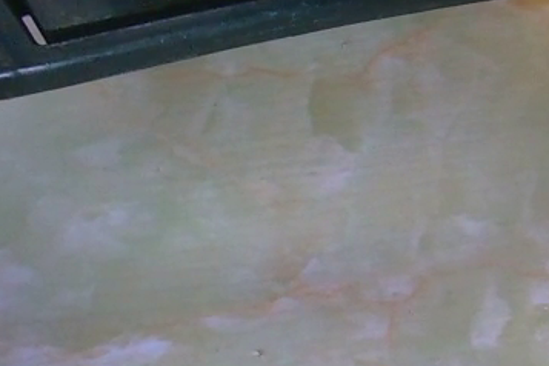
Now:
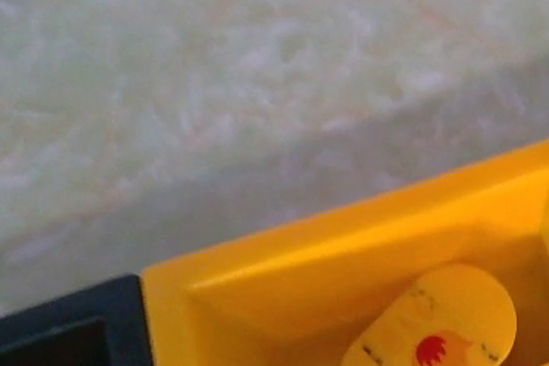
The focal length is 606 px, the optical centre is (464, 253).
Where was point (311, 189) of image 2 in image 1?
out of view
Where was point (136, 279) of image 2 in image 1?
out of view
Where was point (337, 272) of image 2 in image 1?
out of view
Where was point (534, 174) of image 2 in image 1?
out of view
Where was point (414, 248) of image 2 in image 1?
out of view
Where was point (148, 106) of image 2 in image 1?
out of view
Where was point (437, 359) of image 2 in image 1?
out of view
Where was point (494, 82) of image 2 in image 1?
out of view
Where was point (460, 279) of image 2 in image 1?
out of view
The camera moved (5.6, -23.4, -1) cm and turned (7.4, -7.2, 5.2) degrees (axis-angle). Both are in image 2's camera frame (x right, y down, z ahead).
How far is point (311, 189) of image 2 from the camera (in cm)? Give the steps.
Match in image 1: out of view, so can't triangulate
Estimated depth ≈ 24.3 cm
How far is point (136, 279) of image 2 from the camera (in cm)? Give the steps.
Match in image 1: out of view, so can't triangulate
Estimated depth ≈ 15.4 cm
